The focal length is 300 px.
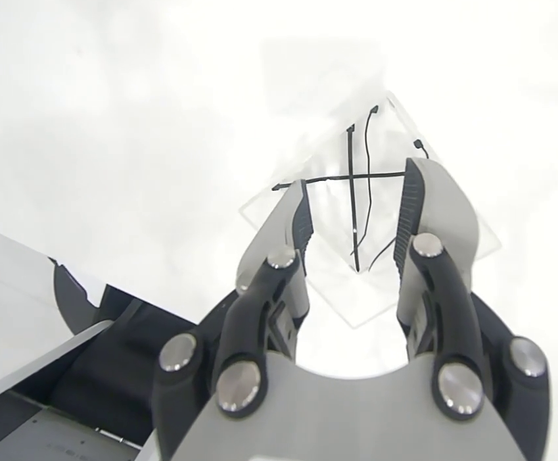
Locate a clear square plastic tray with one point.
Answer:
(338, 291)

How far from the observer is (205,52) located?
0.16m

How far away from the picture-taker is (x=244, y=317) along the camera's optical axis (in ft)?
0.26

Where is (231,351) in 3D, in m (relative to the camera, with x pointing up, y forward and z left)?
(-0.025, 0.073, 0.009)

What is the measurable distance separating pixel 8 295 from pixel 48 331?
0.654 feet

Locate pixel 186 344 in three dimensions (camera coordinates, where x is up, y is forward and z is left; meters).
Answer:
(-0.026, 0.083, 0.020)

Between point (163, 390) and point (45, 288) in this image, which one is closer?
point (163, 390)

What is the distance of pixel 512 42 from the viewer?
109 millimetres

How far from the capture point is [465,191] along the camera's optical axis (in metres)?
0.15

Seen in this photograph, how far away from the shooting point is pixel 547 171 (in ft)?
0.44

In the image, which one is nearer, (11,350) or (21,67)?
(21,67)

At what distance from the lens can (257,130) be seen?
17.5cm

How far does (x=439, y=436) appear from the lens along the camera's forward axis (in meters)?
0.05

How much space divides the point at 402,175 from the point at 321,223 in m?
0.06

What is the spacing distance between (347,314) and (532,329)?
0.445ft

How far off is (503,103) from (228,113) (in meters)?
0.16

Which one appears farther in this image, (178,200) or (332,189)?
(178,200)

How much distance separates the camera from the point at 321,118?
0.522 ft
